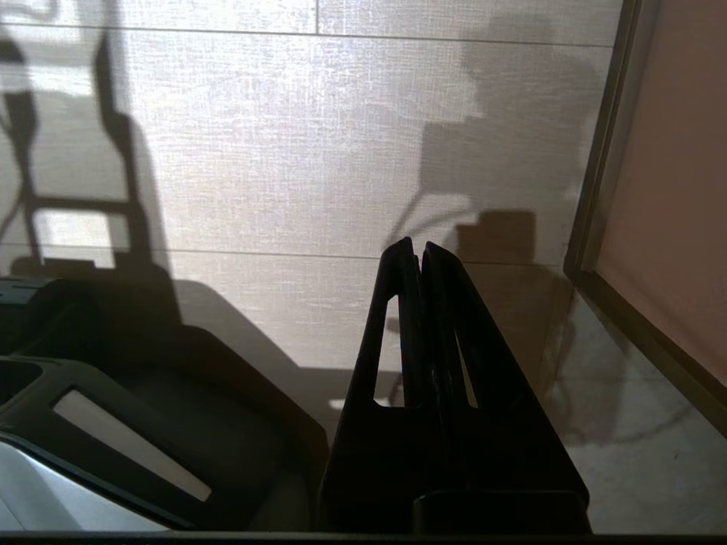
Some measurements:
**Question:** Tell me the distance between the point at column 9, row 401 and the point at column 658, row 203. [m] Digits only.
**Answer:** 0.440

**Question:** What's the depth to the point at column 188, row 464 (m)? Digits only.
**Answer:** 0.347

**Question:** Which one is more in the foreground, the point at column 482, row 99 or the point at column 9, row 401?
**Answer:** point at column 9, row 401

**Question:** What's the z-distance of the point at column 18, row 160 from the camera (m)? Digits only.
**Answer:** 0.462

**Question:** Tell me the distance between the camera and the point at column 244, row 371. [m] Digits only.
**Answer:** 0.539

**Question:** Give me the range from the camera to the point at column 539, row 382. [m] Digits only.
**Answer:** 0.526

